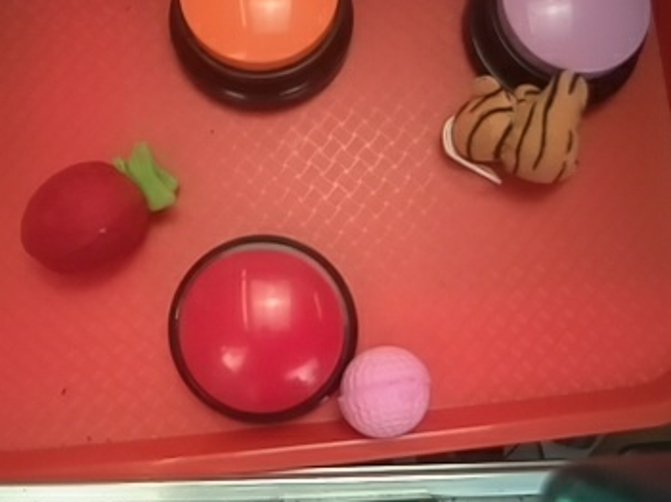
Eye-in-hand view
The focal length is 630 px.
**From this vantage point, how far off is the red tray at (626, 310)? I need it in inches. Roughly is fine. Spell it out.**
Twelve inches.

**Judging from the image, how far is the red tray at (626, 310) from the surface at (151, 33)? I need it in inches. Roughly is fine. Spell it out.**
Ten inches.

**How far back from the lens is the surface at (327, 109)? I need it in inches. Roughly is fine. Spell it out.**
Twelve inches.

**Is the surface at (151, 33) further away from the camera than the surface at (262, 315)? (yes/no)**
Yes.

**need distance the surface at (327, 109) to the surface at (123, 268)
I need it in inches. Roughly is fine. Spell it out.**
Five inches.

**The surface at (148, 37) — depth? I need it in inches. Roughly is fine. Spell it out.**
Twelve inches.

